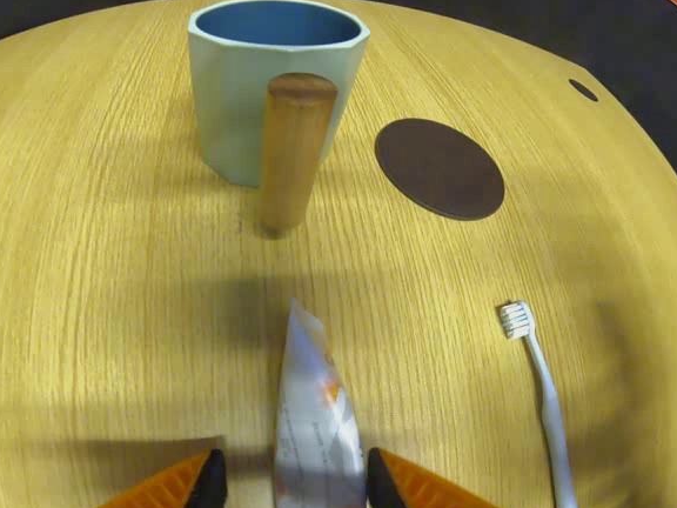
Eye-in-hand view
> Where in the image can you see a pale blue cup? Not visible? Then just say can't see it.
248,84
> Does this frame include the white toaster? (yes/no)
No
> What's the depth of point 600,401 in this frame?
19.2 centimeters
> Estimate how far from the lens the wooden desktop at 13,271 is. Not visible? Then just say can't see it.
15.1 centimeters
